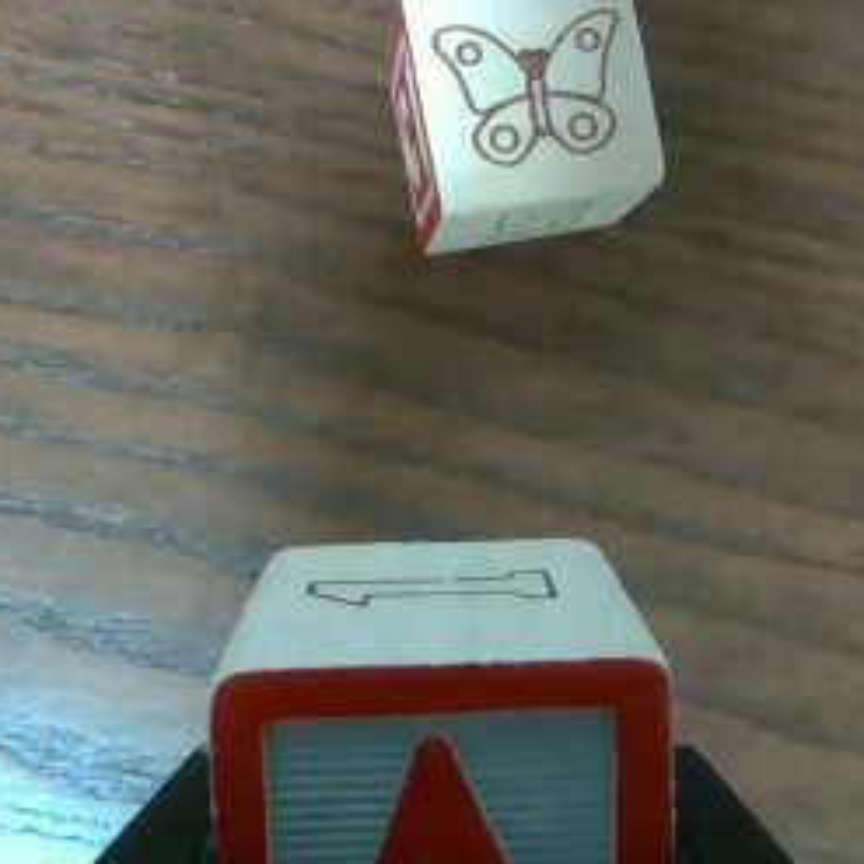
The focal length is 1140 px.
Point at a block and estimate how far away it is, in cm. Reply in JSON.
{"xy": [442, 680], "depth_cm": 7.2}
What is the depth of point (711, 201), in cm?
18.0
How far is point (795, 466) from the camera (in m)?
0.18
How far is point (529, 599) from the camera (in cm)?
8.3
